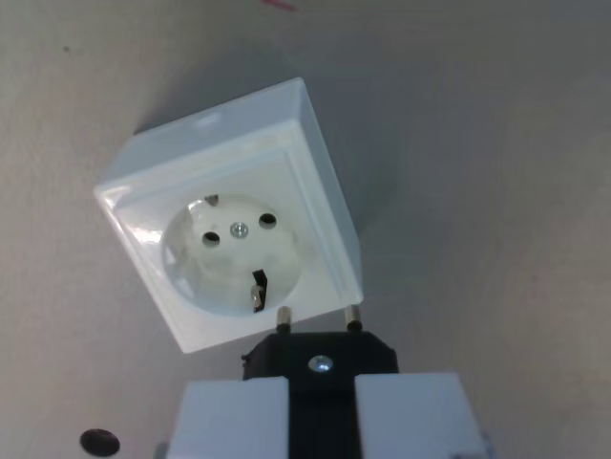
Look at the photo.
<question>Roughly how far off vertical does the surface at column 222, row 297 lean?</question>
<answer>18°.</answer>
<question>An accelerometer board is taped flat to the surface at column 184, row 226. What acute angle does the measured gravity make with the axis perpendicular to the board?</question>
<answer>63°.</answer>
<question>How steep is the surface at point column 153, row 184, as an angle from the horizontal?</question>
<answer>22°.</answer>
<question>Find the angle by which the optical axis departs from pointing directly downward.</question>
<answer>27°.</answer>
